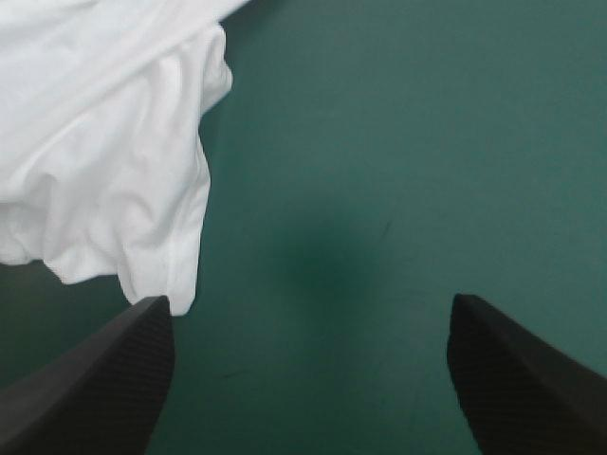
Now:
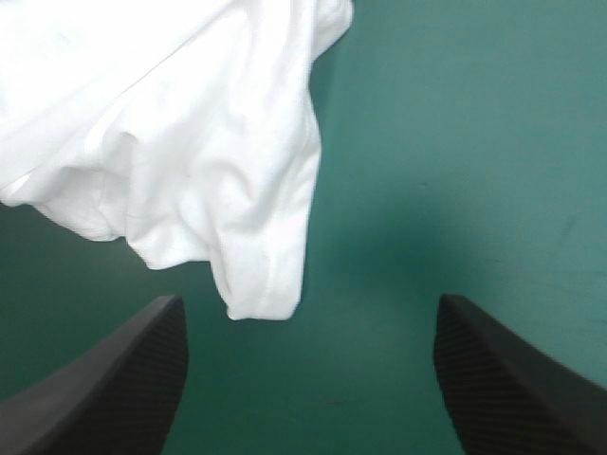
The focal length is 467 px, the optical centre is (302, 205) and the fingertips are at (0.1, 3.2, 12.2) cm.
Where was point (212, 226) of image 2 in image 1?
[119, 244]
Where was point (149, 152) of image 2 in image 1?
[64, 188]
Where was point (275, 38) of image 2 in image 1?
[170, 100]
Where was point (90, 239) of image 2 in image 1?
[5, 263]
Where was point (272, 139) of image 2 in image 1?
[169, 175]
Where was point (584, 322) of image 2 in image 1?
[398, 294]
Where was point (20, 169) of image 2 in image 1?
out of view
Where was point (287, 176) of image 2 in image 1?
[182, 203]
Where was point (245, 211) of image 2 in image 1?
[147, 231]
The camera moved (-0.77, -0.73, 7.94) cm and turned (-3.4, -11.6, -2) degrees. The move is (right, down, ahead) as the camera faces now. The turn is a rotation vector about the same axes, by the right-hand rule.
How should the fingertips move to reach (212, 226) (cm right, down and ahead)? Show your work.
Same point in image 1: (119, 244)
Lens distortion: small
With the camera's turn undone = (119, 244) rotated by (3.4, 11.6, 2) degrees = (221, 210)
Shift in y = 210 - 226 = -16 px
Pixels from centre = 210 - 205 = 5 px
Depth = (focal length × move down - pixels from centre × move ahead) / shift = (467 × (-0.73) - 5 × 7.94) / (-16) = (-340.91 - 39.7) / (-16) = -380.61 / (-16) = 23.8 cm
Right of the camera = (x - centre x) × depth / focal length = (212 - 302) × 23.8 / 467 = -4.6 cm
Down from the camera = (y - centre y) × depth / focal length = (226 - 205) × 23.8 / 467 = 1.1 cm
From the fingertips = (right, down, depth) - fingertips = (-4.6, 1.1, 23.8) - (0.1, 3.2, 12.2) = (-4.7, -2.1, 11.6) cm
Is that point where the fingertips would close? no
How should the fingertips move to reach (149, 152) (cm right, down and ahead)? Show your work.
Same point in image 1: (64, 188)
Lens distortion: small, but the shift is too small to rely on once the turn is undone
Depth by eye ≈ 22.4 cm
Right of the camera = (x - centre x) × depth / focal length = (149 - 302) × 22.4 / 467 = -7.3 cm
Down from the camera = (y - centre y) × depth / focal length = (152 - 205) × 22.4 / 467 = -2.5 cm
From the fingertips = (right, down, depth) - fingertips = (-7.3, -2.5, 22.4) - (0.1, 3.2, 12.2) = (-7.4, -5.7, 10.2) cm
Is that point where the fingertips would close? no
